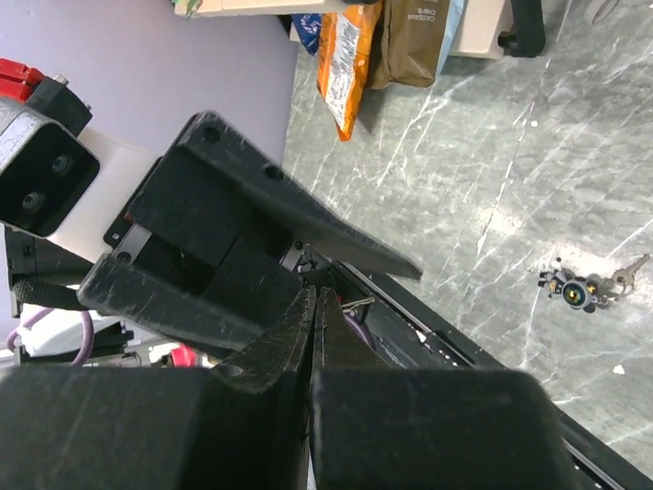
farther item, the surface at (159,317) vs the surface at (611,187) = surface at (611,187)
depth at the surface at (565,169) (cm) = 38.1
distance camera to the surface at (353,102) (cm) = 55.9
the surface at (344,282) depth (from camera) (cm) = 68.6
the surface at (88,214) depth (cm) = 17.9
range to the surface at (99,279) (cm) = 15.6
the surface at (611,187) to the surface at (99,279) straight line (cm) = 39.4
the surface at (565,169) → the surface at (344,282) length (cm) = 39.2
